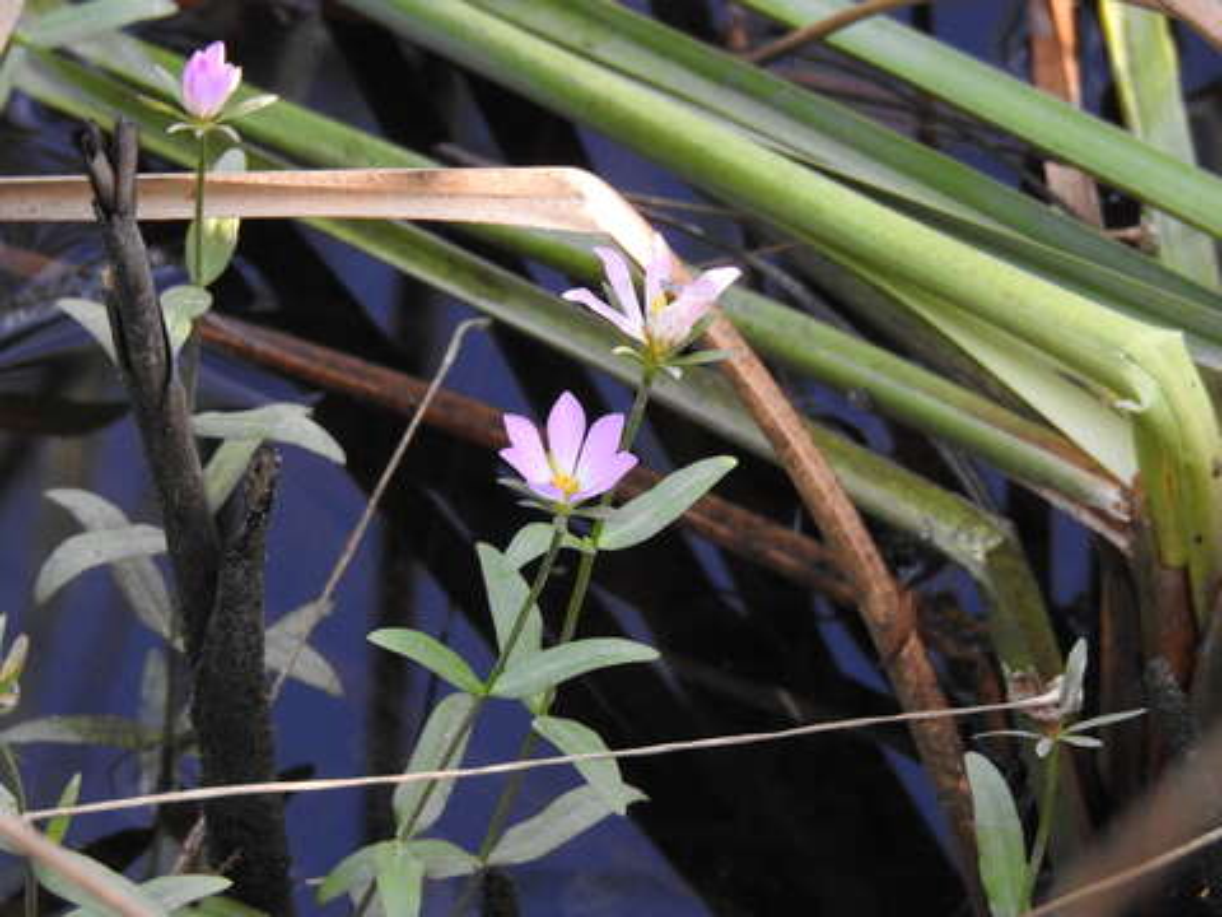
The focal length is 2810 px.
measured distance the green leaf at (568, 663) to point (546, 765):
15.6 cm.
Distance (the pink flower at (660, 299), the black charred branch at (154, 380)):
9.7 cm.
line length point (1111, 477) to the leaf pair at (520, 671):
18.2 cm.
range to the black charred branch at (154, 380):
52.1 cm.
